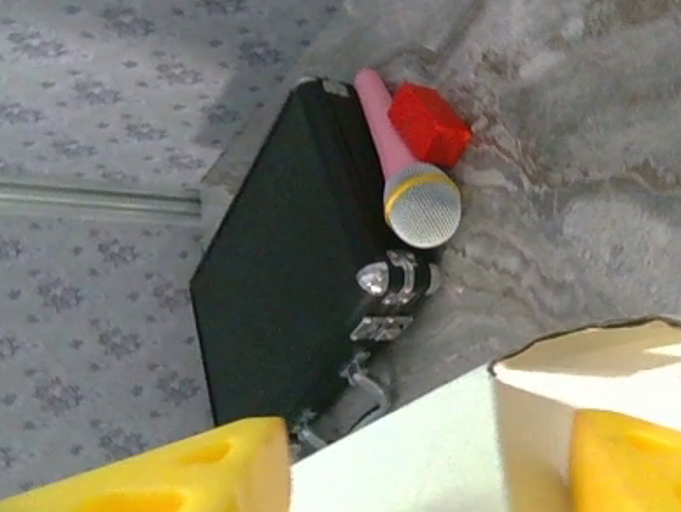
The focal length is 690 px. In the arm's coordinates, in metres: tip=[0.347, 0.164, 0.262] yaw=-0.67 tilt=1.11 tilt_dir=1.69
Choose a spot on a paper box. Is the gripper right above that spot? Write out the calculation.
Paper box: at (438, 507)
Where the gripper would land: (438, 446)
Offset right in the picture ≈ 0.000 m
Offset up in the picture ≈ -0.009 m
Picture right, in the arm's axes = (cos(yaw), sin(yaw)) = (cos(-0.67), sin(-0.67)) = (0.784, -0.621)
Picture up, in the arm's axes = (-sin(yaw), cos(yaw)) = (0.621, 0.784)
Move = offset right · picture right + offset up · picture up = 0.000 · (0.784, -0.621) + (-0.009) · (0.621, 0.784) = (-0.006, -0.007) m
Goal = tip + move = (0.347, 0.164) + (-0.006, -0.007) = (0.341, 0.157) m
Length of the move = √((-0.006)² + (-0.007)²) = 0.009 m
Lined up (within 0.02 m)? 0.009 < 0.02, so yes
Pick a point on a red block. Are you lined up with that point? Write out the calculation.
Red block: at (438, 135)
Where the gripper would land: (438, 446)
Offset right in the picture ≈ -0.269 m
Offset up in the picture ≈ 0.154 m
Picture right, in the arm's axes = (cos(yaw), sin(yaw)) = (cos(-0.67), sin(-0.67)) = (0.784, -0.621)
Picture up, in the arm's axes = (-sin(yaw), cos(yaw)) = (0.621, 0.784)
Move = offset right · picture right + offset up · picture up = -0.269 · (0.784, -0.621) + 0.154 · (0.621, 0.784) = (-0.115, 0.288) m
Goal = tip + move = (0.347, 0.164) + (-0.115, 0.288) = (0.232, 0.452) m
Length of the move = √((-0.115)² + 0.288²) = 0.310 m
Lined up (within 0.02 m)? 0.310 ≥ 0.02, so no
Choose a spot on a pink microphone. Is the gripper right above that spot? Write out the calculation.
Pink microphone: at (422, 197)
Where the gripper would land: (438, 446)
Offset right in the picture ≈ -0.272 m
Offset up in the picture ≈ 0.112 m
Picture right, in the arm's axes = (cos(yaw), sin(yaw)) = (cos(-0.67), sin(-0.67)) = (0.784, -0.621)
Picture up, in the arm's axes = (-sin(yaw), cos(yaw)) = (0.621, 0.784)
Move = offset right · picture right + offset up · picture up = -0.272 · (0.784, -0.621) + 0.112 · (0.621, 0.784) = (-0.144, 0.257) m
Goal = tip + move = (0.347, 0.164) + (-0.144, 0.257) = (0.203, 0.421) m
Length of the move = √((-0.144)² + 0.257²) = 0.295 m
Lined up (within 0.02 m)? 0.295 ≥ 0.02, so no
